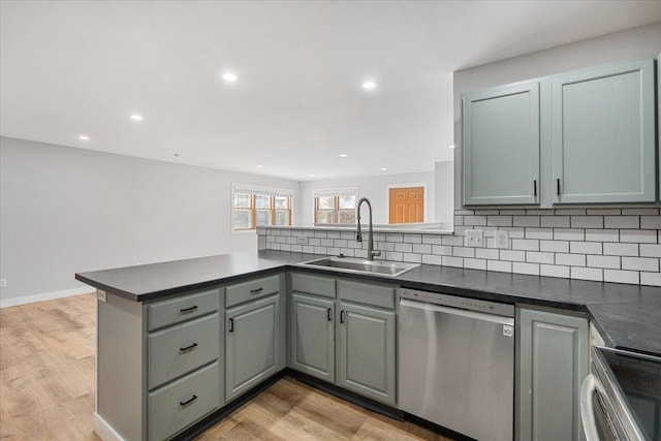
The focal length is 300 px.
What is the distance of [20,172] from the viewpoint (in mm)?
4281

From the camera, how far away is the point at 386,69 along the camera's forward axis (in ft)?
7.59

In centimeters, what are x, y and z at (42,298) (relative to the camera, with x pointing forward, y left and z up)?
(448, 432, -118)

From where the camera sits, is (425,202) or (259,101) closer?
(259,101)

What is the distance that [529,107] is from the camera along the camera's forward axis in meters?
1.76

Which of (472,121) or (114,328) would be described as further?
(472,121)

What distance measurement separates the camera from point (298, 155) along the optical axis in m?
5.53

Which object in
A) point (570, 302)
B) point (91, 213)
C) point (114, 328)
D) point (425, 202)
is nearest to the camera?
point (570, 302)

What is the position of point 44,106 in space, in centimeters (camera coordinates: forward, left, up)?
(303, 290, 115)

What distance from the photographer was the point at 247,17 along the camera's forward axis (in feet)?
5.57

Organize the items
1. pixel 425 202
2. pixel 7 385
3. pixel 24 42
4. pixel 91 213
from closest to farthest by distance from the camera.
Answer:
pixel 24 42, pixel 7 385, pixel 91 213, pixel 425 202

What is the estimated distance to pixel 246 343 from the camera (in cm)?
201

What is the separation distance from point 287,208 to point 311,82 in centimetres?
672

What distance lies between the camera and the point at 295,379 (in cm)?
236

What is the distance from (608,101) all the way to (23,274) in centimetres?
668

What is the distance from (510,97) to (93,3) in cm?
241

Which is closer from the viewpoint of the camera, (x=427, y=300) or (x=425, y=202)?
(x=427, y=300)

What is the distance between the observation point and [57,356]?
9.04 ft

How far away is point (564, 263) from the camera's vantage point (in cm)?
188

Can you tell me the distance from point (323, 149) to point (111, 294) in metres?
3.91

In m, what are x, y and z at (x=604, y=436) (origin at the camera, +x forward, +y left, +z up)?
(0.76, -0.70, -0.55)

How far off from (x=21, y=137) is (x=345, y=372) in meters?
5.44

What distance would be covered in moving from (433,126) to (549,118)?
2.16 meters
